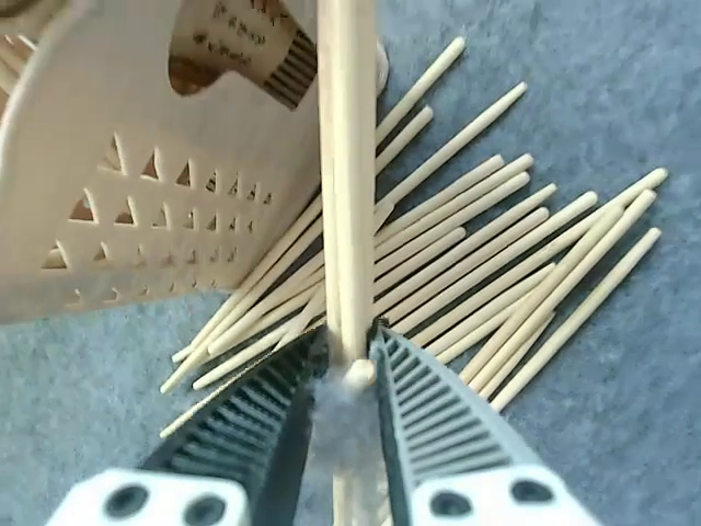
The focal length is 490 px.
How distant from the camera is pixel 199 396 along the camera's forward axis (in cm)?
26.9

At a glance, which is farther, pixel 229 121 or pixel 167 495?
pixel 229 121

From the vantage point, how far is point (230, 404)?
0.10m

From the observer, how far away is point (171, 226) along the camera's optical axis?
167 mm

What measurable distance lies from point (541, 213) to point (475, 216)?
0.03 metres

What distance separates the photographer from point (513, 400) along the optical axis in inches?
8.70

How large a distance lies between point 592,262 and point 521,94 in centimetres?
7.9

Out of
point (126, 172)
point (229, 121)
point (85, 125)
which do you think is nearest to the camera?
point (85, 125)

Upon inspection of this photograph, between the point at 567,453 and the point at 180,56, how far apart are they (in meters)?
0.21

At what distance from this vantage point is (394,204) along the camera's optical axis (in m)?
0.23

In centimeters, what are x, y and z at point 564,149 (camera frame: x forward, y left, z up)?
(21.3, -9.2, 4.9)

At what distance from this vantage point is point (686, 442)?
201mm

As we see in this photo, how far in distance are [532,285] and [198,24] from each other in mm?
163

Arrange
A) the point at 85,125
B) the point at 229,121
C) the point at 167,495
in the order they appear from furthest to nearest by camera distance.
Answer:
the point at 229,121
the point at 85,125
the point at 167,495

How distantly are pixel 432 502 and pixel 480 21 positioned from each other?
212 mm

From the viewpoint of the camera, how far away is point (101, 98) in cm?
11.0

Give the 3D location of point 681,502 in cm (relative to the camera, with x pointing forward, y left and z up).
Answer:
(20.1, -13.6, -9.8)

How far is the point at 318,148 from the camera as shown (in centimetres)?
22.6

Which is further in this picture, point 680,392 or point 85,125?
point 680,392

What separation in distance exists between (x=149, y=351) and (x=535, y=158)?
0.23 m

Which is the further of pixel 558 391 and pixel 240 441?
pixel 558 391

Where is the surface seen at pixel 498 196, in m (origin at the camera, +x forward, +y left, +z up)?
(0.218, -0.066, 0.029)

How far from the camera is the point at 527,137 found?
21.8cm
